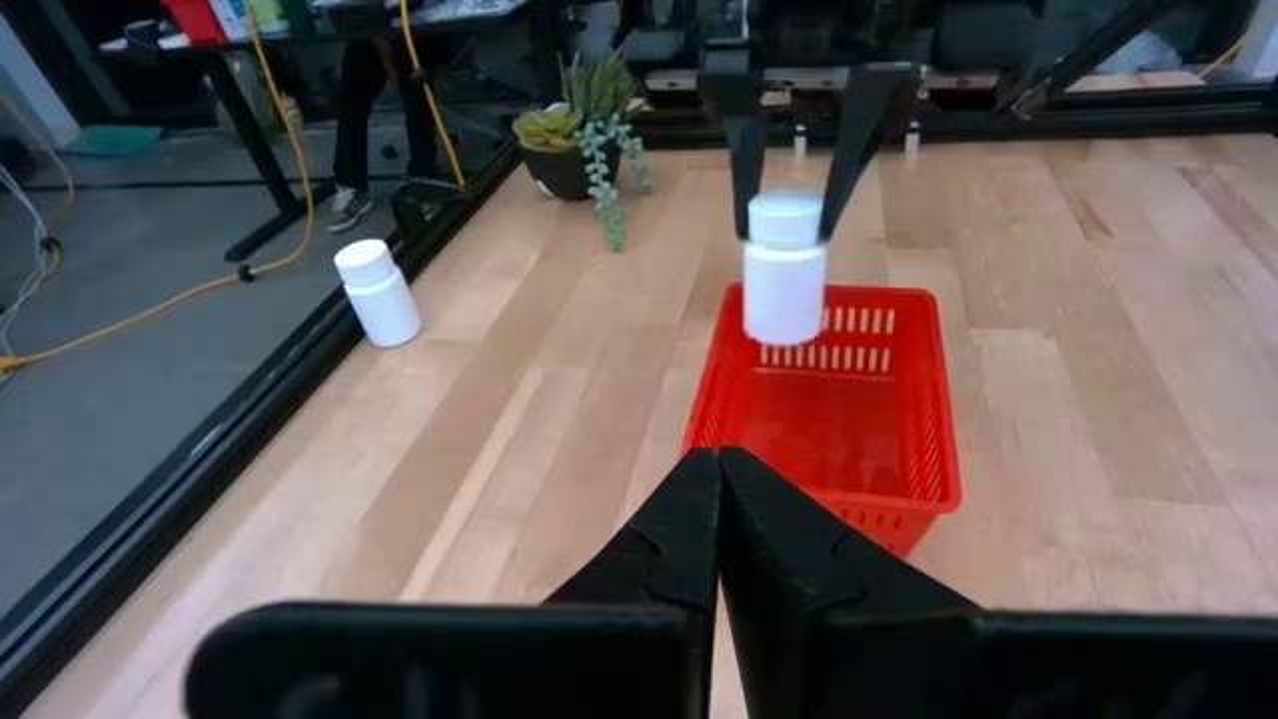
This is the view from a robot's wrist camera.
distance from camera to the basket @ <831, 406>? Answer: ~380 mm.
distance from camera to the round cap @ <783, 208>? Answer: ~315 mm.
distance from camera to the bottle @ <370, 272>? Answer: ~445 mm.
